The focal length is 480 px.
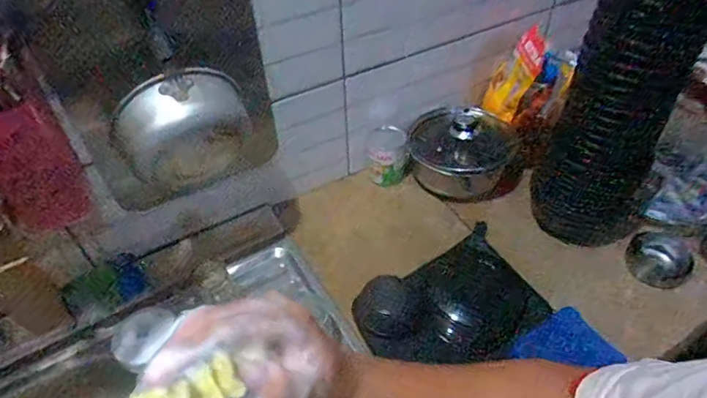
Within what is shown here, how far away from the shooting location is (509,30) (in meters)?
0.960

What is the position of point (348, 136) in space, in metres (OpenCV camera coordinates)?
(-0.010, -0.127, 0.977)

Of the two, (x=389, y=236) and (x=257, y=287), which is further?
(x=389, y=236)

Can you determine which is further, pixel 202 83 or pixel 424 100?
pixel 424 100

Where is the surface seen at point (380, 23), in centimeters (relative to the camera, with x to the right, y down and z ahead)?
(5.7, -36.8, 100.7)

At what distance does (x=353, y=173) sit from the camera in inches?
40.57

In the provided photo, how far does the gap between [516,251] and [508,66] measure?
403 millimetres

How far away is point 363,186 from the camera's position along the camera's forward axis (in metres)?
0.983

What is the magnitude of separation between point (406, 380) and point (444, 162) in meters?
0.668

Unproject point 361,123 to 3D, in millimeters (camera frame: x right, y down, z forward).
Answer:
(15, -152, 966)

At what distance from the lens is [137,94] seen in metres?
0.613

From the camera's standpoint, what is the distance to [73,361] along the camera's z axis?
765 millimetres

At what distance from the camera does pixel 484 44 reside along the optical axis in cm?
97.2

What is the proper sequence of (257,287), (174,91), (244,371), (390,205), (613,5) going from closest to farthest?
(244,371)
(174,91)
(613,5)
(257,287)
(390,205)

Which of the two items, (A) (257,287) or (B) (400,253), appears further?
(B) (400,253)

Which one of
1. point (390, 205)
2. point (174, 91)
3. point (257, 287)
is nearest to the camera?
point (174, 91)

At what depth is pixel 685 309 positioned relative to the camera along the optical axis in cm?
82.5

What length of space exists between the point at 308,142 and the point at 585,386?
2.175ft

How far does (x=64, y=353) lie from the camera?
2.486 ft

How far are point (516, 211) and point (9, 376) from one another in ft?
2.934

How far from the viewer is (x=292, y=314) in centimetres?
29.7

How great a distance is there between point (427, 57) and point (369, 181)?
0.271 m

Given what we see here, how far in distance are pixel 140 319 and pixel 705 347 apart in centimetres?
96.0
